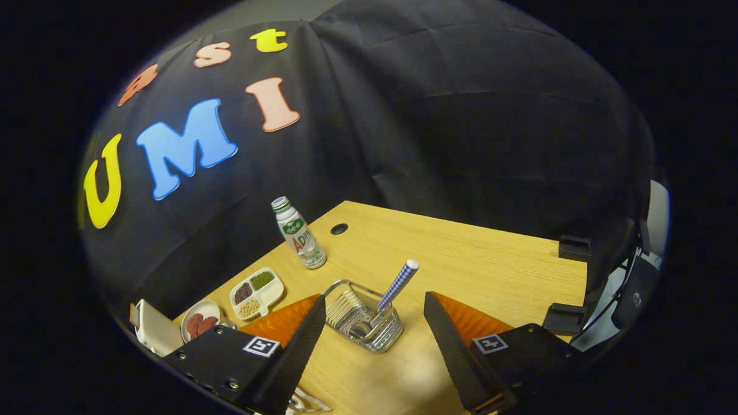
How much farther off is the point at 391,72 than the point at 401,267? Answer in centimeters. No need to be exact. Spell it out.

twenty-three centimetres

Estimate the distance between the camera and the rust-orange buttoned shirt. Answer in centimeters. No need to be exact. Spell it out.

can't see any rust-orange buttoned shirt

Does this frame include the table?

yep

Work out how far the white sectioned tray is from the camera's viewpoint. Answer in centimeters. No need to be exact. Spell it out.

thirty-nine centimetres

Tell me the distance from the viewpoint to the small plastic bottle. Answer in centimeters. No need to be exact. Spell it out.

forty centimetres

